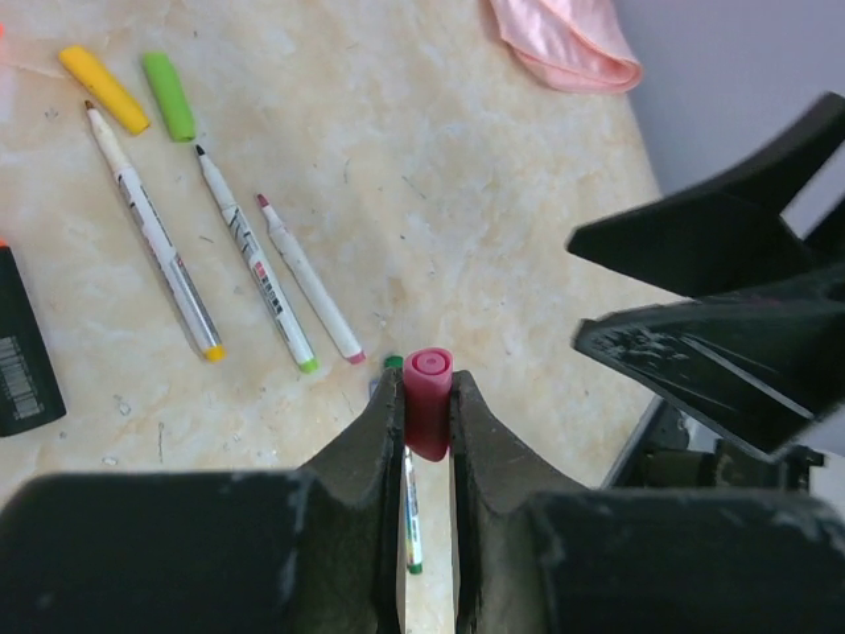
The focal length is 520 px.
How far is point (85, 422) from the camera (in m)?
0.227
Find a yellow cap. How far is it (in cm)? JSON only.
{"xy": [74, 58], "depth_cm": 22.7}
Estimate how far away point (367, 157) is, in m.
0.342
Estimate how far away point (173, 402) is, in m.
0.252
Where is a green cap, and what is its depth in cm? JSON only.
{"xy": [163, 78], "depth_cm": 25.2}
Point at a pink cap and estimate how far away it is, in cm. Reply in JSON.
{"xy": [427, 370], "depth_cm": 12.3}
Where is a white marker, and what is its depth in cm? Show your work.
Pixel: (283, 238)
Edge pixels: (257, 196), (358, 362)
Apparent size = sqrt((358 - 257)^2 + (362 - 196)^2) = 194 px
Real size ≈ 11.2 cm
Distance = focal length * real size / apparent size = 520 * 11.2 / 194 = 30.0 cm
